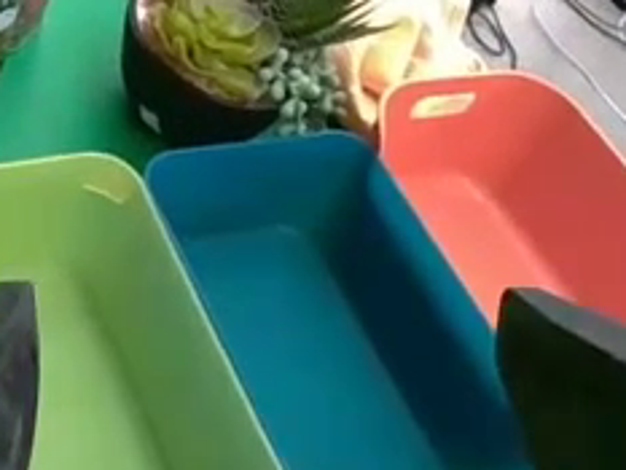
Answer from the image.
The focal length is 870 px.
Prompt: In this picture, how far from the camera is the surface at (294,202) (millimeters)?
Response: about 443 mm

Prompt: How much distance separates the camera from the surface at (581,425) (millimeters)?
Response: about 96 mm

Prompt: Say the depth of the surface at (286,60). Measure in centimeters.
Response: about 44.0 cm

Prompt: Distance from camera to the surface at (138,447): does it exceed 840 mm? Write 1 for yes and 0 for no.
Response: 0

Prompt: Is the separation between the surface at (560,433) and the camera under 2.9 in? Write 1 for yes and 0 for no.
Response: 0

